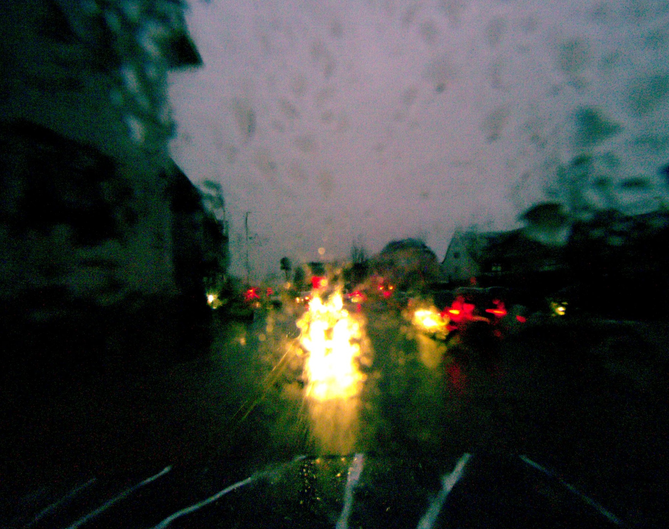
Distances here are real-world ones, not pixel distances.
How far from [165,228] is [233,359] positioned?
132 inches

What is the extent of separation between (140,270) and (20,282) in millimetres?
1806

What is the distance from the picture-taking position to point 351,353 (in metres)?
8.55

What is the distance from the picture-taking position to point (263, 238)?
28.3 metres

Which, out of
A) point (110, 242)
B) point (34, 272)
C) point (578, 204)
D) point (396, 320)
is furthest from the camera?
point (396, 320)

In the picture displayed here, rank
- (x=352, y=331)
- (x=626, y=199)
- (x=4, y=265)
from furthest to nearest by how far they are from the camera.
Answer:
1. (x=352, y=331)
2. (x=626, y=199)
3. (x=4, y=265)

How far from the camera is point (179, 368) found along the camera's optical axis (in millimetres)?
7060

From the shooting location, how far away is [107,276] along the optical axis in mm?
5361

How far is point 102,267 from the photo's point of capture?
5.32m

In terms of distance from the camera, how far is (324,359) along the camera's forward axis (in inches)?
317

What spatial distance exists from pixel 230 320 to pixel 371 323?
28.3 ft

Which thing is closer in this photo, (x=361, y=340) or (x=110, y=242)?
(x=110, y=242)

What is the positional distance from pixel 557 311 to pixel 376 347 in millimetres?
11307

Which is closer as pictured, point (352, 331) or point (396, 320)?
point (352, 331)

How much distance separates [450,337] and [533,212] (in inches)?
189

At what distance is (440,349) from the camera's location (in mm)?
8574

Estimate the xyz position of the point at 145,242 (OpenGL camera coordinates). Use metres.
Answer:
(-3.37, 0.36, -6.17)

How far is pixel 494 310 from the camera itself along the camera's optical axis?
26.2ft

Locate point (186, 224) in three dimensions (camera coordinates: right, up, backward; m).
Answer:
(-7.73, 2.04, -17.95)

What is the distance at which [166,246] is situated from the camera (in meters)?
6.68

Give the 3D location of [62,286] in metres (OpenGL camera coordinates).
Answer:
(-3.70, -0.33, -4.71)

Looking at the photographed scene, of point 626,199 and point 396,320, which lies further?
point 396,320

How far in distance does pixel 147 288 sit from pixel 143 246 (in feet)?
2.45
